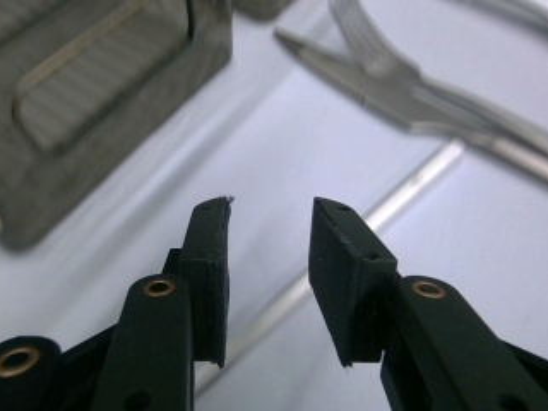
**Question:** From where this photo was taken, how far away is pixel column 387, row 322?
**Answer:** 3.0 inches

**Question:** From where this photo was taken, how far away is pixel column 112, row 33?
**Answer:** 5.0 inches

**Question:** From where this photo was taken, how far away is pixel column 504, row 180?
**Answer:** 7.0 inches

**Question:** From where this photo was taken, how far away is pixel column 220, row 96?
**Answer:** 7.6 inches

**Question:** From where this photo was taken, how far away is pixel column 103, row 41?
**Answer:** 4.9 inches

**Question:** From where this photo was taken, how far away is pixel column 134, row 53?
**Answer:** 5.6 inches

